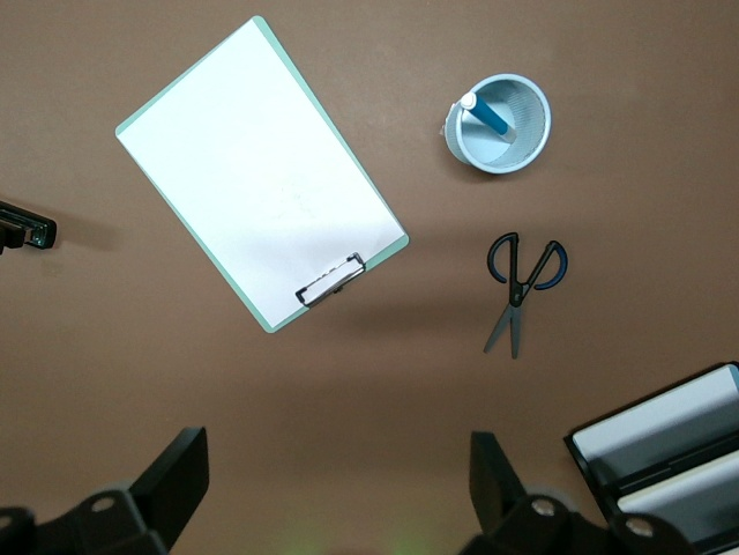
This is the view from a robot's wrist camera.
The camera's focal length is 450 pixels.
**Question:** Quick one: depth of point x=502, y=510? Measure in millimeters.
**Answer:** 114

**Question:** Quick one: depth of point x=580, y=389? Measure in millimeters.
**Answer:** 591

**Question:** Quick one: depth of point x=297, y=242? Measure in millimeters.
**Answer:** 553

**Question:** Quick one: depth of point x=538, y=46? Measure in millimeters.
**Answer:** 492

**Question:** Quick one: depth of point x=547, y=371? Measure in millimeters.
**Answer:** 586

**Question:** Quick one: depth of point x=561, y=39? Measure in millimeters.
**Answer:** 489

